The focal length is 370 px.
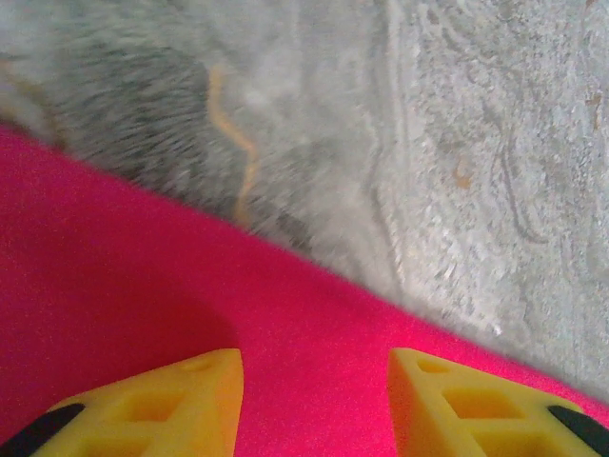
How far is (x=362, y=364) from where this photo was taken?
4.38 inches

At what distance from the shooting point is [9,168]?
65 mm

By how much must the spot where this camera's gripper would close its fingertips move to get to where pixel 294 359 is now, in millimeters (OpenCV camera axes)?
(-5, 0, 9)

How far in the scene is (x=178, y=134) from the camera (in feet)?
0.258

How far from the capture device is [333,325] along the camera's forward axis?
103mm

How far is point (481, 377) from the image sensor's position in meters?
0.073

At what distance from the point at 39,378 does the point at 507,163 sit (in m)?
0.138

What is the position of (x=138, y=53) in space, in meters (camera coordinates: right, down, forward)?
(-0.033, -0.034, 0.072)

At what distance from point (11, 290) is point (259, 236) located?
50 millimetres

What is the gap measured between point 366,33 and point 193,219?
2.36 inches

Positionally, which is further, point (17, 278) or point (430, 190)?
point (430, 190)

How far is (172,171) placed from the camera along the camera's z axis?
0.263 ft

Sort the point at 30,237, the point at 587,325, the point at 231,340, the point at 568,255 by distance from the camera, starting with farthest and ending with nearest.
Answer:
1. the point at 587,325
2. the point at 568,255
3. the point at 231,340
4. the point at 30,237

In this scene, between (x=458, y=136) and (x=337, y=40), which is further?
(x=458, y=136)

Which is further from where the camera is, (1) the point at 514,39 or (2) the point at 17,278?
(1) the point at 514,39

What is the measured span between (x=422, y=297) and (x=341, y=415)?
45 millimetres

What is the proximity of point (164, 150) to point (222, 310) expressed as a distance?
1.50 inches

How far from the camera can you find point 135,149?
7.6cm

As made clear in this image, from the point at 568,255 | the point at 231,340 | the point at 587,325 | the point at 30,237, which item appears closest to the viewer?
the point at 30,237

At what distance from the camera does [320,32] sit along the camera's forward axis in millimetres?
84

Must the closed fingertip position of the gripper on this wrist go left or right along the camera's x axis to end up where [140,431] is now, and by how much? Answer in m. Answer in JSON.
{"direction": "left", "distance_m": 0.028}

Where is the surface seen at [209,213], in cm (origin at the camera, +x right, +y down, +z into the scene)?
(-2.3, -0.4, 8.6)

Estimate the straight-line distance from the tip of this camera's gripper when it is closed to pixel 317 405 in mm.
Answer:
22

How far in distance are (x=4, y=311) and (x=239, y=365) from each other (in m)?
0.049

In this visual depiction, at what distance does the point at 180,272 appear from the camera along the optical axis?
8.1 centimetres

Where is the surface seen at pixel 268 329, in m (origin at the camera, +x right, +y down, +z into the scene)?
(-0.010, 0.026, 0.095)

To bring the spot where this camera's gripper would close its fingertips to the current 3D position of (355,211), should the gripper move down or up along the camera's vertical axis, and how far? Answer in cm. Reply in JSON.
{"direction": "up", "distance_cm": 4.0}
